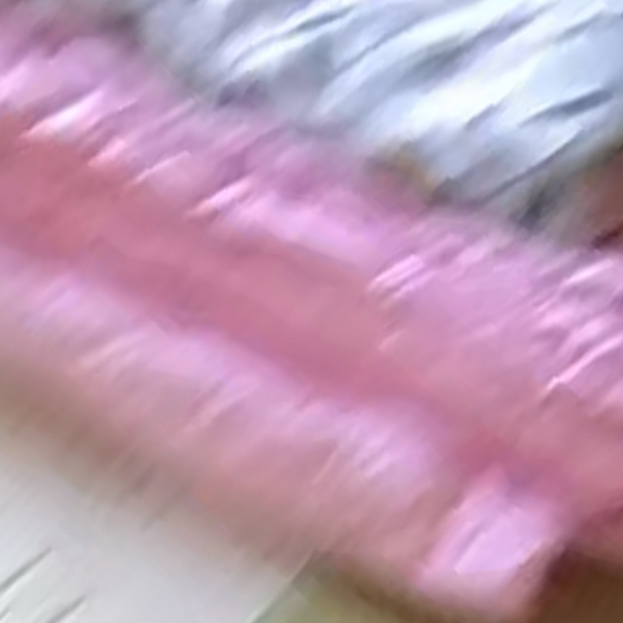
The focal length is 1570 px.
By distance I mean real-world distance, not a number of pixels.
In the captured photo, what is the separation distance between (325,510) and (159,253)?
0.385 ft

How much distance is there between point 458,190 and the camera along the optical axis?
55.3 cm

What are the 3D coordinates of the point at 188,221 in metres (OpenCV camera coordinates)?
(-0.045, -0.033, 0.578)

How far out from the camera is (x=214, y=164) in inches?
23.28

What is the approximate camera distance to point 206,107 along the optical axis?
59.8cm

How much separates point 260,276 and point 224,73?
0.261ft

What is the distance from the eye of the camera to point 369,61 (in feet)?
1.92

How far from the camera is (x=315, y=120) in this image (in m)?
0.58

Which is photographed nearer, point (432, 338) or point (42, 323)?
point (432, 338)

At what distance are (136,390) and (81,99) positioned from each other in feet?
0.39

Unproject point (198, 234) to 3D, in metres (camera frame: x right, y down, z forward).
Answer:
(-0.042, -0.028, 0.584)

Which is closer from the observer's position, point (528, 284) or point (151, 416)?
point (528, 284)

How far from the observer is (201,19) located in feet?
2.02

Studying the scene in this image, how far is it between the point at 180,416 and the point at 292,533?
0.197 feet

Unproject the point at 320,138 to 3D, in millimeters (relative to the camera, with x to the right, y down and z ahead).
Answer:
(3, -63, 574)

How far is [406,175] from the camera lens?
0.56m

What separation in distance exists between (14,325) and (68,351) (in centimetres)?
2.7

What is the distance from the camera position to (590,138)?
0.53 metres

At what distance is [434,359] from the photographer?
55.0cm

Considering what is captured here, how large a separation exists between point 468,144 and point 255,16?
4.33 inches
